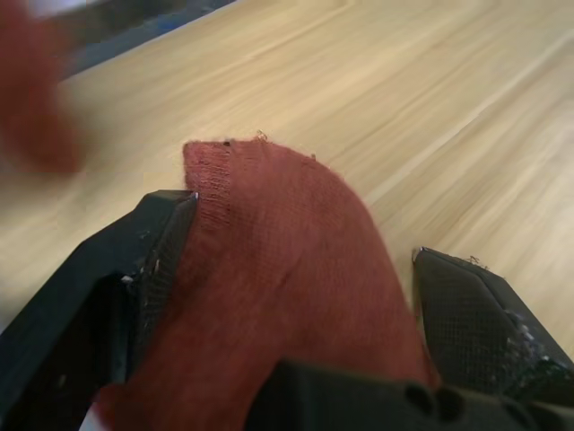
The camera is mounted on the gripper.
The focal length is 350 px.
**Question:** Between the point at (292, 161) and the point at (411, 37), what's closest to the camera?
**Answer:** It's the point at (292, 161).

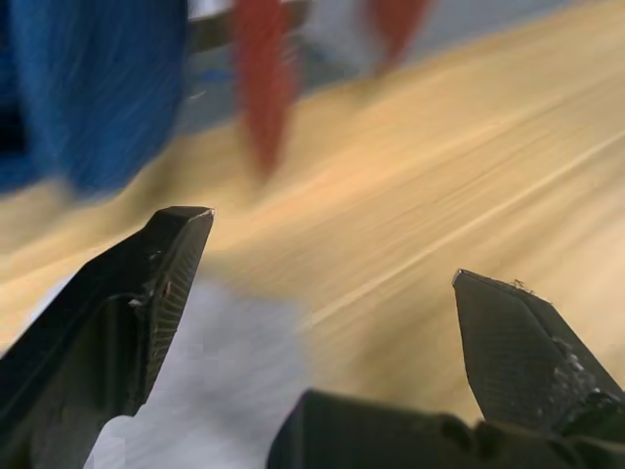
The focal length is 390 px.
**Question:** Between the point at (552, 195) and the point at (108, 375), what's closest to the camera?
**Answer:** It's the point at (108, 375).

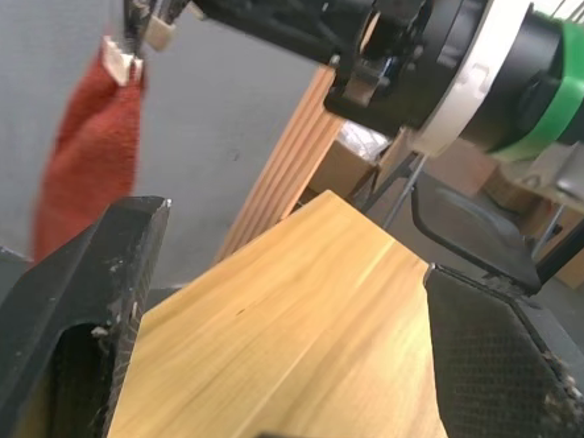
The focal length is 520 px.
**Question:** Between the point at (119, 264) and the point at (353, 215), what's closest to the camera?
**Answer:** It's the point at (119, 264).

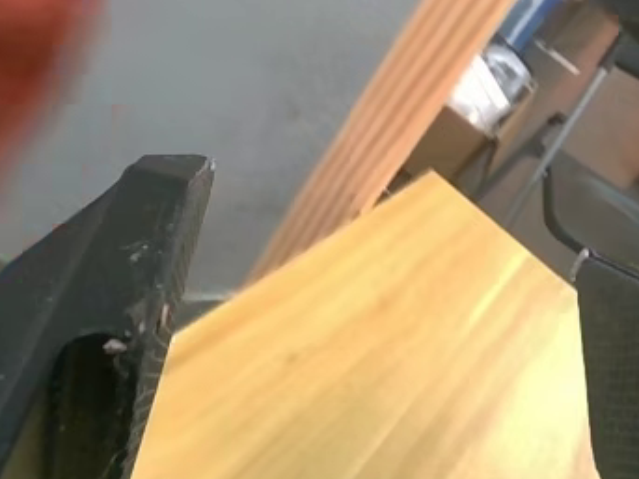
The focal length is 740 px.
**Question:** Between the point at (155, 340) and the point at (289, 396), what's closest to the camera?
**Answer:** It's the point at (155, 340).

